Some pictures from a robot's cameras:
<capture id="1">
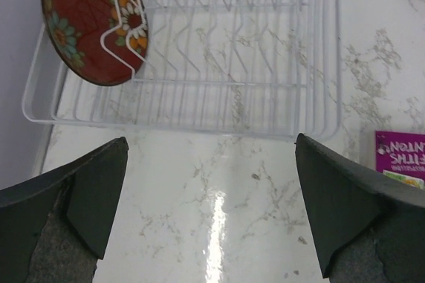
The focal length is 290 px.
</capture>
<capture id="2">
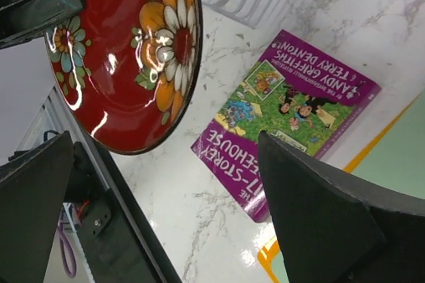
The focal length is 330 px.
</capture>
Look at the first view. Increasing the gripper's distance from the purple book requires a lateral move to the left.
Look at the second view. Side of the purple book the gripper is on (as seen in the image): left
